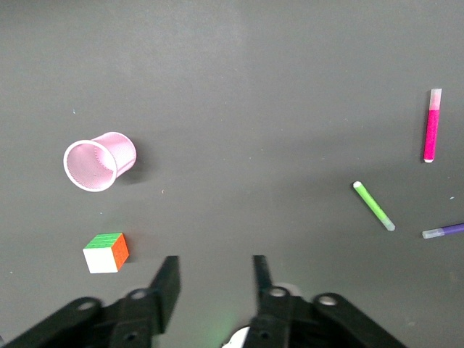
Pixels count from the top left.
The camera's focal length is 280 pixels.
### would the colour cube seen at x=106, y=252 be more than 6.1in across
no

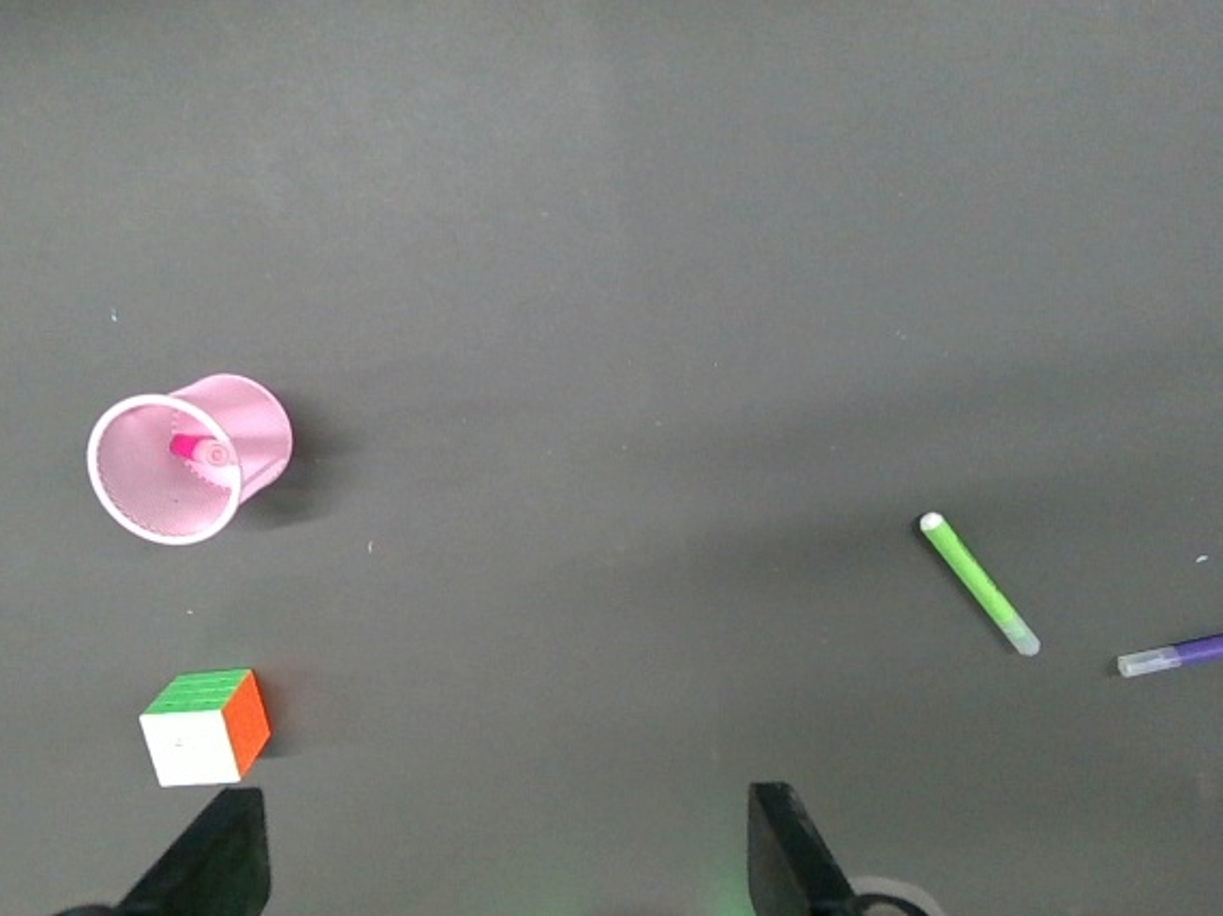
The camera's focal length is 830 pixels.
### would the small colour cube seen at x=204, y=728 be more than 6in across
no

